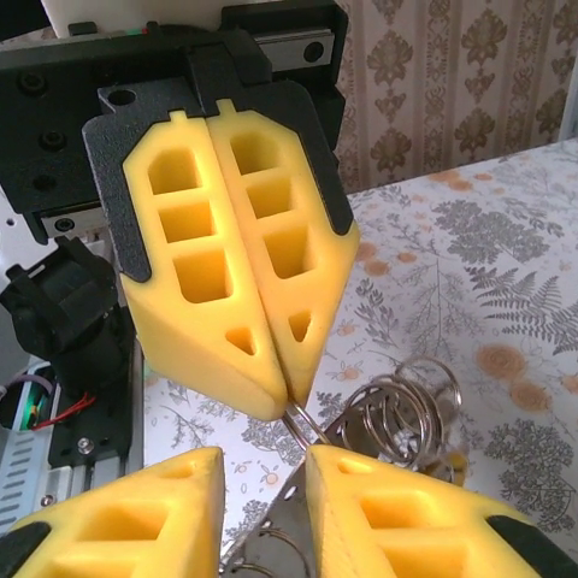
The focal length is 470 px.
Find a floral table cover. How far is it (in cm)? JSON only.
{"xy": [500, 267], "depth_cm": 50.6}
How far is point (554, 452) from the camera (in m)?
0.340
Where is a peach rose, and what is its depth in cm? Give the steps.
Location: (500, 361)
Edge pixels: (477, 362), (525, 362)
Size in pixels = 525 - 477 = 48 px
Real size: about 4.0 cm
Distance from the camera = focal length * real size / size in pixels = 470 * 4.0 / 48 = 39.2 cm
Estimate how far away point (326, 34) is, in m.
0.132
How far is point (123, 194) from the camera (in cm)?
9.4
